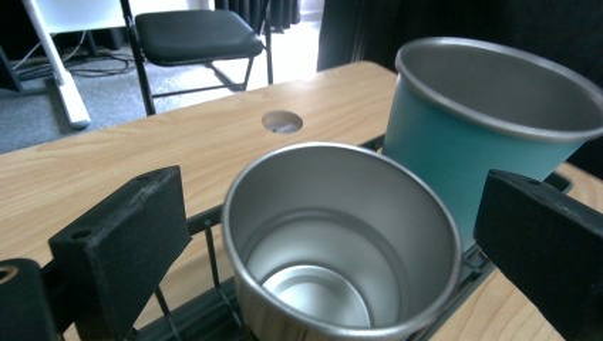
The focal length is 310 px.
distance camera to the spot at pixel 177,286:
211 mm
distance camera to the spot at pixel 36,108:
1336 mm
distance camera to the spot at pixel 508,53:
157 mm
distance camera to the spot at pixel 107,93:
1468 mm
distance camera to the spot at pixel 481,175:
119 mm
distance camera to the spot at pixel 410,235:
129 mm
